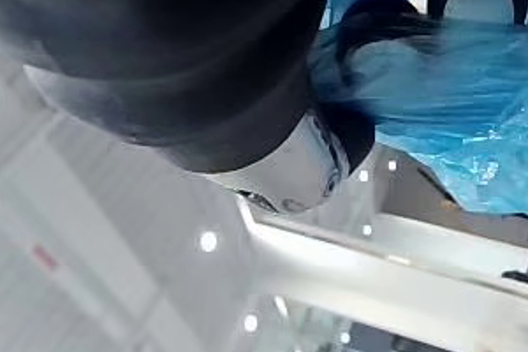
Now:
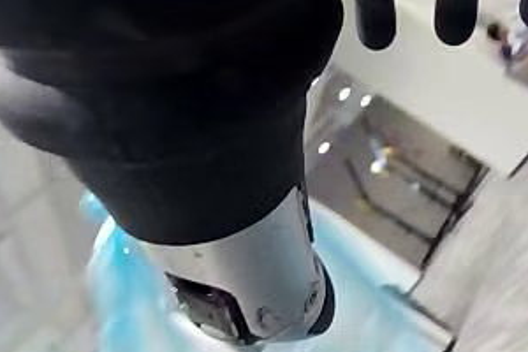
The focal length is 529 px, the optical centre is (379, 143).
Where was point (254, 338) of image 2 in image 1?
moved
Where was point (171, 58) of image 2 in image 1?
on the gripper
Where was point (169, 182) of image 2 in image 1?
on the gripper
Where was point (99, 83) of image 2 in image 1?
on the gripper
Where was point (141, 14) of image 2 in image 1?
on the gripper
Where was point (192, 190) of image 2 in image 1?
on the gripper
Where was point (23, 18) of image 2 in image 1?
on the gripper
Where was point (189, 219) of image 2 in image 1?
on the gripper
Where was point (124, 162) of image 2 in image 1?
on the gripper
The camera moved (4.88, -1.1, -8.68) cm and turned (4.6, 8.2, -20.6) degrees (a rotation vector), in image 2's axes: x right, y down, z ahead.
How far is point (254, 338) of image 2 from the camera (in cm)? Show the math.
In image 1: it moved, so can't triangulate
Depth ~ 24.8 cm
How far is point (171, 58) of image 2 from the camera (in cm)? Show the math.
In image 1: it moves with the camera, so can't triangulate
Depth ~ 7.3 cm
